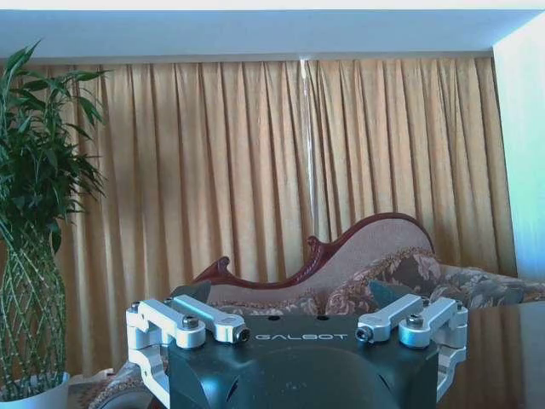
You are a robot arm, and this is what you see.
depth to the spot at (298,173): 265 centimetres
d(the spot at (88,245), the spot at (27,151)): 93 centimetres
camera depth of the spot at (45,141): 184 centimetres
